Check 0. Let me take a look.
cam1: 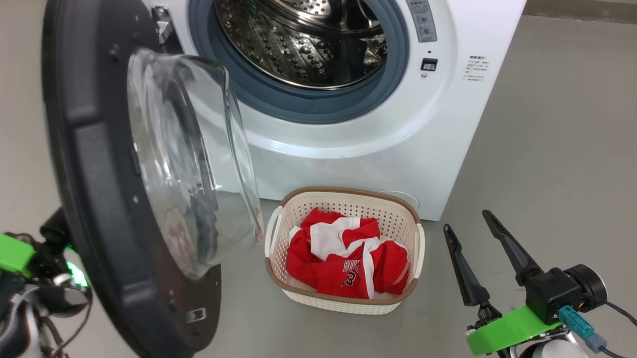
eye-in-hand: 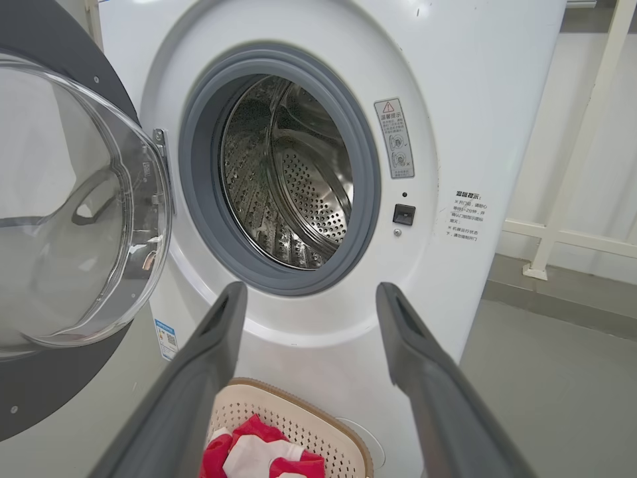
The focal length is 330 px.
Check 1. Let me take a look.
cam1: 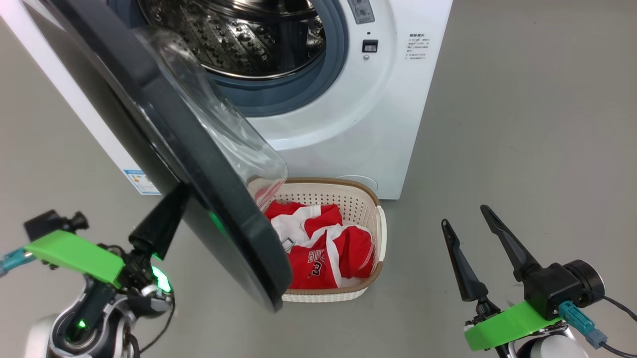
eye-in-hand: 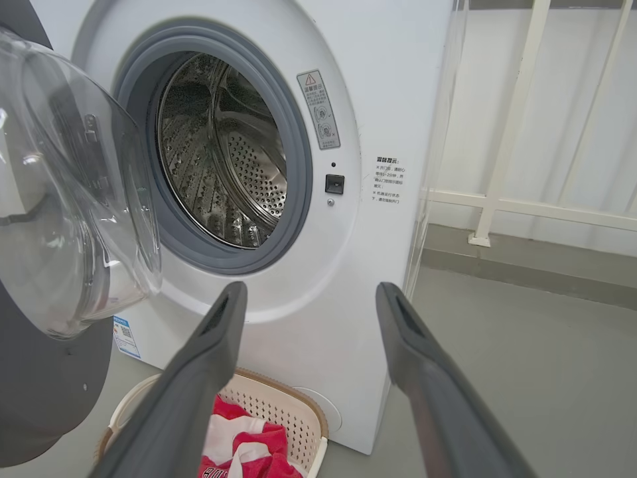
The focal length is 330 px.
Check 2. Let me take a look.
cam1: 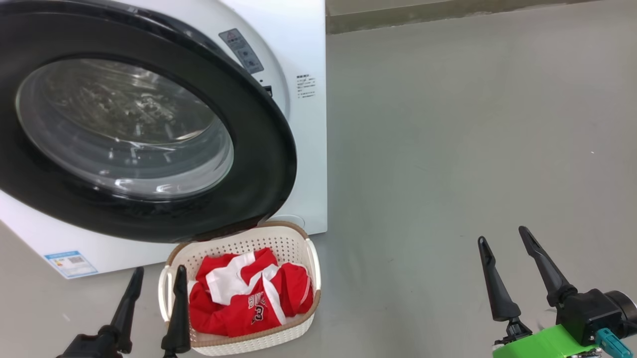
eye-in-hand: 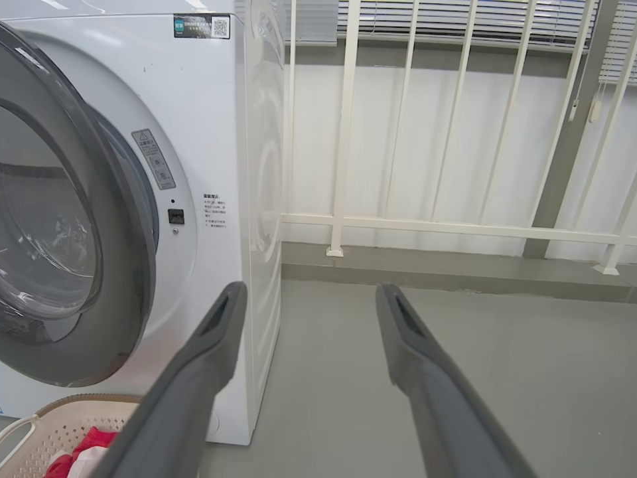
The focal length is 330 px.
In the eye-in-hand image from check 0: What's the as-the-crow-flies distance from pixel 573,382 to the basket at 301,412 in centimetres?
66.5
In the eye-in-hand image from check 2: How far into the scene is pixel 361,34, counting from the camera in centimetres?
108.0
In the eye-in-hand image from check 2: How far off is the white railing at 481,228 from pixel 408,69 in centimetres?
63.8
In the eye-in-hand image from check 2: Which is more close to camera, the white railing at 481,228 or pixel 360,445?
pixel 360,445
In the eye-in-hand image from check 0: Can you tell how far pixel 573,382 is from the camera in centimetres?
75.8
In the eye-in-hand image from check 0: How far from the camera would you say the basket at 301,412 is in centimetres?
49.6
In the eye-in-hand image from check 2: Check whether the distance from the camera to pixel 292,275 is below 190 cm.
Yes
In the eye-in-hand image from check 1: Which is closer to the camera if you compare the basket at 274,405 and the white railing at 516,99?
basket
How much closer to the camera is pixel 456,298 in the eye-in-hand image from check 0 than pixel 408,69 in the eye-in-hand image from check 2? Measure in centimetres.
75.4
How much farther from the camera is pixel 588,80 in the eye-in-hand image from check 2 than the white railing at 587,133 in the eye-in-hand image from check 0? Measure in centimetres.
29.2
